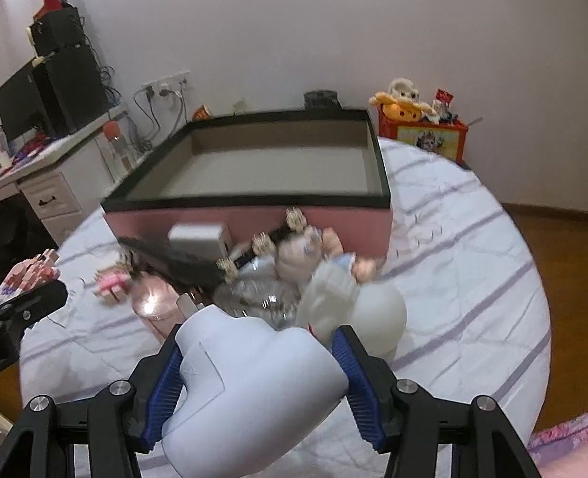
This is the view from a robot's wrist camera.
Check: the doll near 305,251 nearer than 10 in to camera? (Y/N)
Y
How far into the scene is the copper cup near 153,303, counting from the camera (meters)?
0.168 m
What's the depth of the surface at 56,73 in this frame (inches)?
27.8 in
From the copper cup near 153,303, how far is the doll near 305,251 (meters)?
0.110 m
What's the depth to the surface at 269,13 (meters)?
0.890 m
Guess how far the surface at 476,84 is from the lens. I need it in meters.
0.974 m
